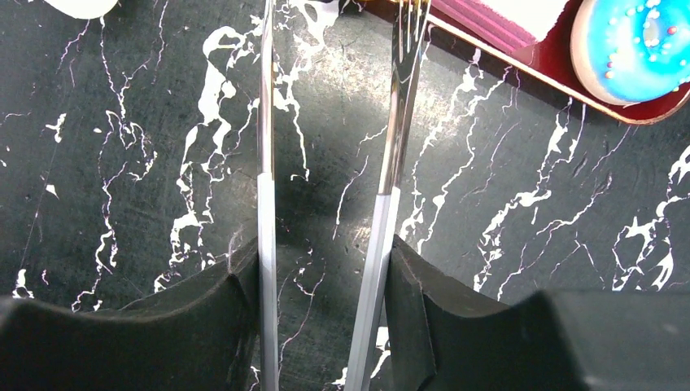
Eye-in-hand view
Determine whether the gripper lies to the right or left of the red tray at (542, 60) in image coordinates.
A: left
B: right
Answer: A
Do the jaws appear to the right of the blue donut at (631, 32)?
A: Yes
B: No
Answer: B
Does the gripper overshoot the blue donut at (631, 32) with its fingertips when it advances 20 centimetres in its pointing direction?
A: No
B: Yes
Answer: B
